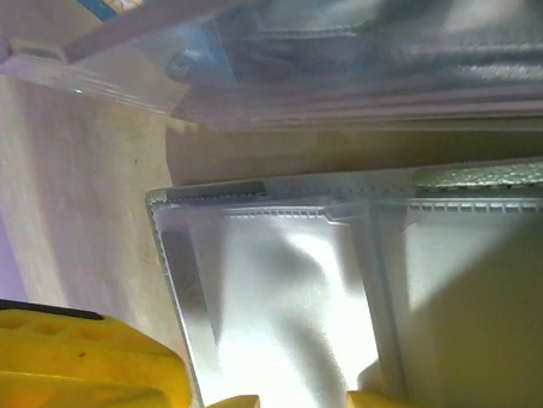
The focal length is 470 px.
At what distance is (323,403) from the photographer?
105mm

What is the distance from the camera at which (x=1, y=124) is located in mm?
357

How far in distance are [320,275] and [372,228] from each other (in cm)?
1.8

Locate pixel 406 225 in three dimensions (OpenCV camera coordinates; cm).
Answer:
(2.2, 0.3, 7.4)

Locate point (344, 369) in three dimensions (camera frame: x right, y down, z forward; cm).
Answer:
(1.5, 3.4, 9.5)

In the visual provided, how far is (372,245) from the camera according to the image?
81mm

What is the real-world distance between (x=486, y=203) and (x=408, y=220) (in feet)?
0.04

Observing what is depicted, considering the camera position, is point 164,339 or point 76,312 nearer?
point 76,312

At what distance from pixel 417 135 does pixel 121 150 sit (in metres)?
0.13

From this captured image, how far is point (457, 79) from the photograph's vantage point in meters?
0.07

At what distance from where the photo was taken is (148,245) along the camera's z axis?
0.18m

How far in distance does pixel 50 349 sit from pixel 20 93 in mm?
209

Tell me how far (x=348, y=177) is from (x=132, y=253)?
140 millimetres

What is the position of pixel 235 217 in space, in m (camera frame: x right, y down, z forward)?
(-0.009, 0.003, 0.113)

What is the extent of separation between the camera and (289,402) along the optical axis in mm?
116

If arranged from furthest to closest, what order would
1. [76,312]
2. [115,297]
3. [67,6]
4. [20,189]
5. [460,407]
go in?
[20,189], [115,297], [67,6], [76,312], [460,407]

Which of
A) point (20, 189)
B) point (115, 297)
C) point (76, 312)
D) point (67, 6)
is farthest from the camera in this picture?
point (20, 189)

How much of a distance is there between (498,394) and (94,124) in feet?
0.58

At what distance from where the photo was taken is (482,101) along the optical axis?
63mm

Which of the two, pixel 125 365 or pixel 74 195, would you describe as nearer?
pixel 125 365

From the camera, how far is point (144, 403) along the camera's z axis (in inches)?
3.83

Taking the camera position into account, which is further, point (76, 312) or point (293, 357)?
point (76, 312)

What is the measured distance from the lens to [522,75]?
0.06m
